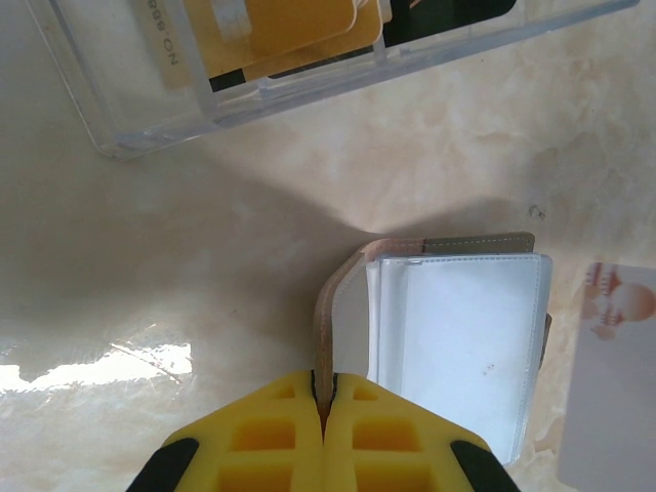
What direction, left or right, puts the gripper in line with the white card at pixel (615,390)? Reply in plain English.
Right, as far as I can tell.
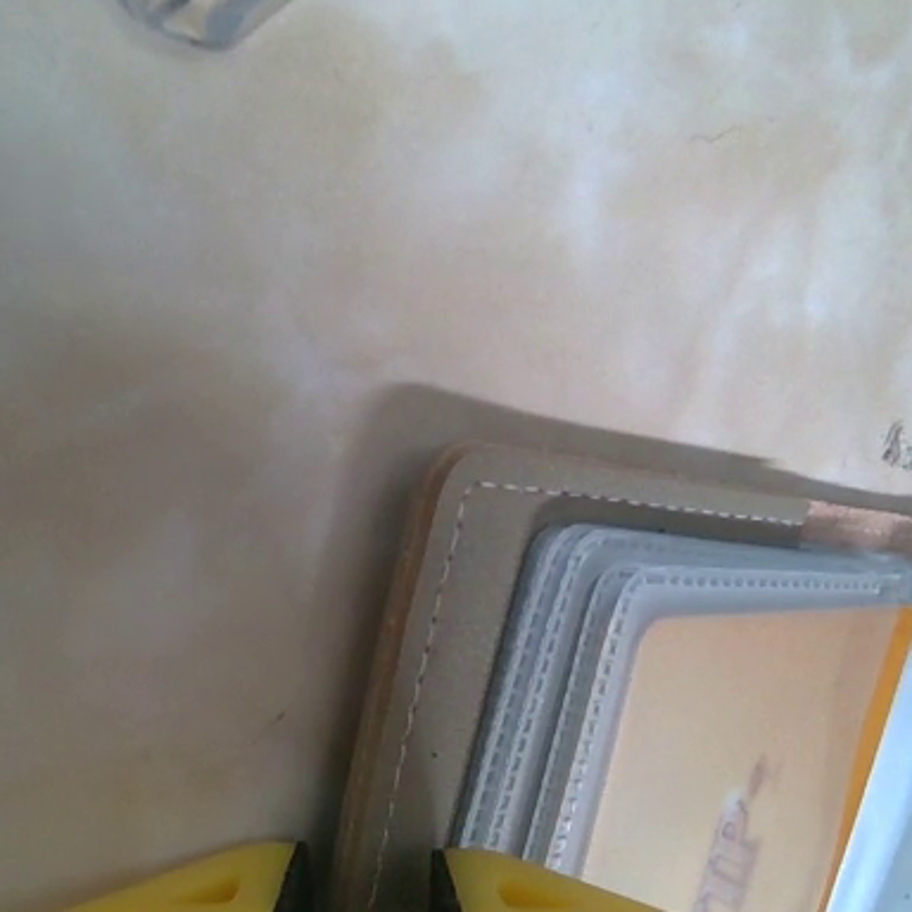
What direction, left or right, puts the gripper in line with the orange card at pixel (737,768)? Reply in plain English.
Right, as far as I can tell.
